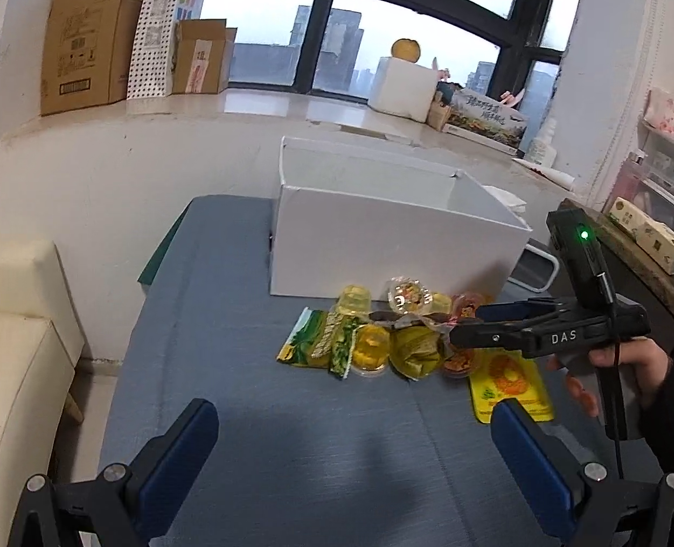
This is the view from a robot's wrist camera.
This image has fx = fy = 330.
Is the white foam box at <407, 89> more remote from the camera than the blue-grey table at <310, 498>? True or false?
True.

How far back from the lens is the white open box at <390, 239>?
318 millimeters.

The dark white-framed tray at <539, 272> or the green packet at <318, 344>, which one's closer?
The green packet.

